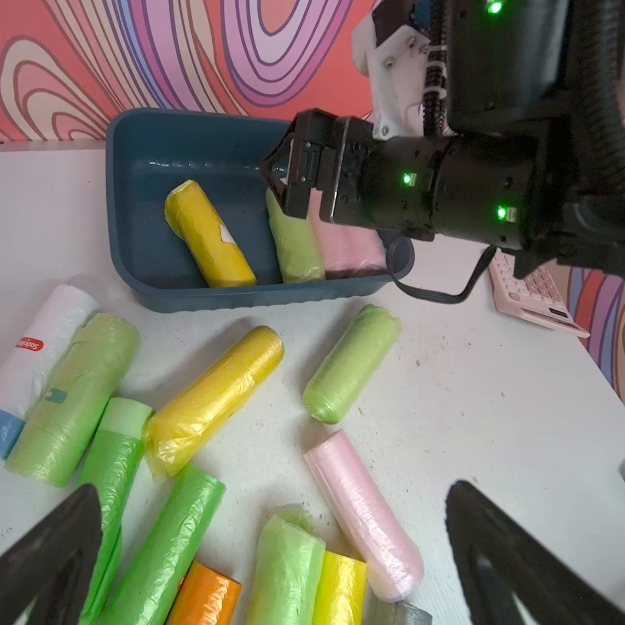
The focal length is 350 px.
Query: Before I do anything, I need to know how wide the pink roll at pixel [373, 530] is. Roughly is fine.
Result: 2 inches
